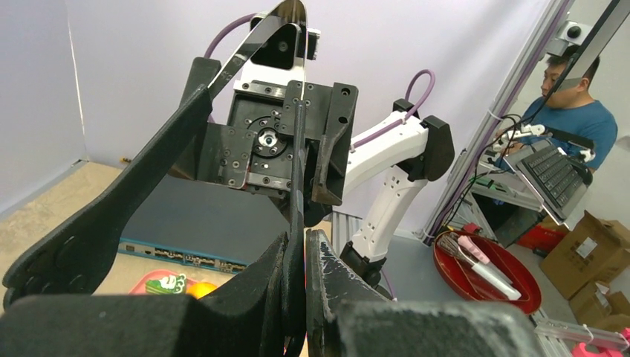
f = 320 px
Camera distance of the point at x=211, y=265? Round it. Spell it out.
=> Twenty-seven inches.
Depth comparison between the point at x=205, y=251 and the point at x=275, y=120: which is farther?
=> The point at x=205, y=251.
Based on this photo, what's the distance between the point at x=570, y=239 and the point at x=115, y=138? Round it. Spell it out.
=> One hundred eleven inches.
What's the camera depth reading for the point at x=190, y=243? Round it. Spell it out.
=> Twenty-seven inches.
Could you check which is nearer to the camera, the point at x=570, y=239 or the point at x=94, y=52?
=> The point at x=94, y=52.
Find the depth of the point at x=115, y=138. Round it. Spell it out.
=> Thirty-five inches.
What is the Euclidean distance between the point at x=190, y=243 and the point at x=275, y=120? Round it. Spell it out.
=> Twenty-one inches.
